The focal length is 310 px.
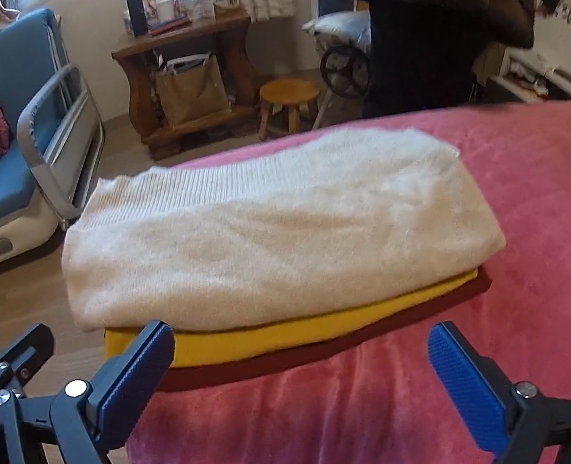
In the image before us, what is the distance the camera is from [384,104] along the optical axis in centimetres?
74.6

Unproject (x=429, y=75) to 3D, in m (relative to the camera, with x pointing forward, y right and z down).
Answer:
(0.633, 0.351, -0.386)

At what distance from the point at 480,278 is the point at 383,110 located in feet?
2.000

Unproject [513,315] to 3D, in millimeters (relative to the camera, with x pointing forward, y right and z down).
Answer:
(254, 238, 89)

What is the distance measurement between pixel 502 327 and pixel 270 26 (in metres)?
1.662

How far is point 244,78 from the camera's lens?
1.131 m

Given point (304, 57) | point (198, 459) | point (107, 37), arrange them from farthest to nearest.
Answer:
point (304, 57) > point (107, 37) > point (198, 459)

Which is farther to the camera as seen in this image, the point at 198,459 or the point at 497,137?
the point at 497,137

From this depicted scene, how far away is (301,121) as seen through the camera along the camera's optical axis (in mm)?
1194

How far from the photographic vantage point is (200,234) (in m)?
0.270

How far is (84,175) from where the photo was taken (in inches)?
45.81

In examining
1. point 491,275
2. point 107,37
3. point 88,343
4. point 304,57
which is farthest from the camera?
point 304,57

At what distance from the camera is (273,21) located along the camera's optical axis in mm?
1359

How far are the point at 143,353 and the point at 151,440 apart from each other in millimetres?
213

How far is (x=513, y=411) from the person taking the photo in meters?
0.057

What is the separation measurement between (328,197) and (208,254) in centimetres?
12.0

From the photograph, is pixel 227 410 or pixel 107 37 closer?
pixel 227 410

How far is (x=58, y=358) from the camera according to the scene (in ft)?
2.204

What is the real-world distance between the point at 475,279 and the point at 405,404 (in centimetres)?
15.1

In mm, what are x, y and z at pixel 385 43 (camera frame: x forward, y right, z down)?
(609, 233, -448)

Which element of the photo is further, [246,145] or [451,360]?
[246,145]

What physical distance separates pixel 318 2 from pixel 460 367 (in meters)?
1.103

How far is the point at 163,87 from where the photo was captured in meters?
1.025
